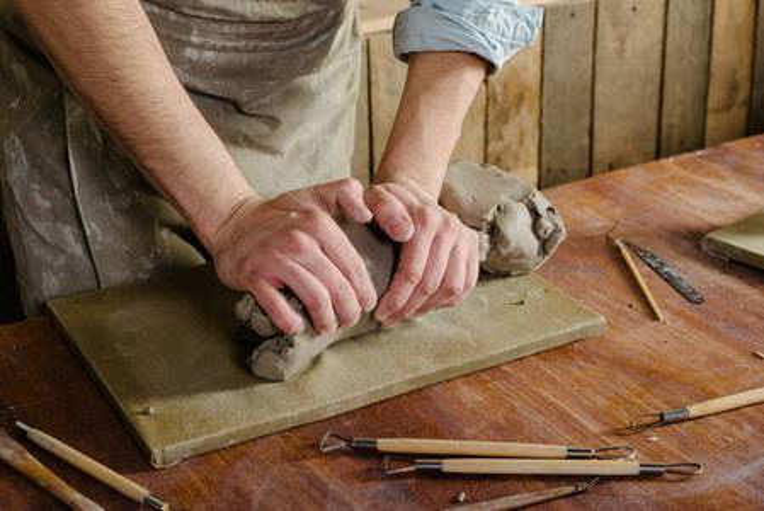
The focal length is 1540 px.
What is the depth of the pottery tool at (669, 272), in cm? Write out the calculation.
Edge pixels: (629, 242), (700, 304)
Real span across the view: about 7.5 cm
Span in the image = sqrt((700 - 629)^2 + (304 - 242)^2) = 94 px
Depth = focal length * real span / span in the image = 1540 * 7.5 / 94 = 122.9 cm
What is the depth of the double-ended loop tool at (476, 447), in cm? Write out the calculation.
Edge pixels: (319, 441), (634, 455)
Real span across the view: about 20.6 cm
Span in the image = sqrt((634 - 319)^2 + (455 - 441)^2) = 315 px
Depth = focal length * real span / span in the image = 1540 * 20.6 / 315 = 100.7 cm
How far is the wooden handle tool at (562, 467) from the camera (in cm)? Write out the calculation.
Edge pixels: (384, 467), (702, 467)
Real span across the view: about 20.5 cm
Span in the image = 702 - 384 = 318 px
Depth = focal length * real span / span in the image = 1540 * 20.5 / 318 = 99.3 cm
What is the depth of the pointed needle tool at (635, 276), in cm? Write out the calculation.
Edge pixels: (612, 225), (658, 321)
Real span across the view: about 8.5 cm
Span in the image = sqrt((658 - 612)^2 + (321 - 225)^2) = 106 px
Depth = focal length * real span / span in the image = 1540 * 8.5 / 106 = 123.5 cm
